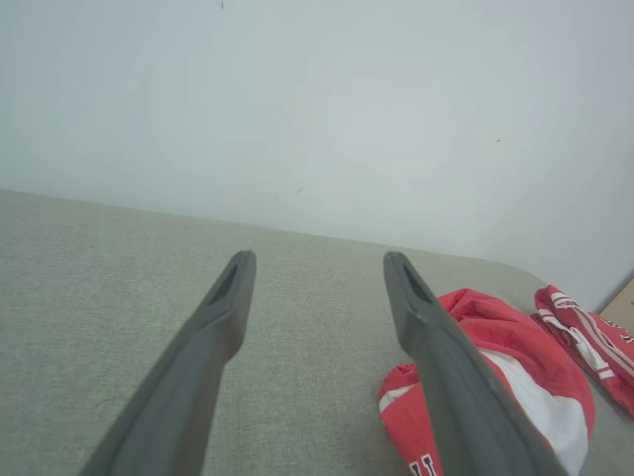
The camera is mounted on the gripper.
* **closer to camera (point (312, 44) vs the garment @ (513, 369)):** garment @ (513, 369)
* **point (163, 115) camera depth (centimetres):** 48
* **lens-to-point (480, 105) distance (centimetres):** 63
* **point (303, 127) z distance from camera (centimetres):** 55
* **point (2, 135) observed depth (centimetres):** 43
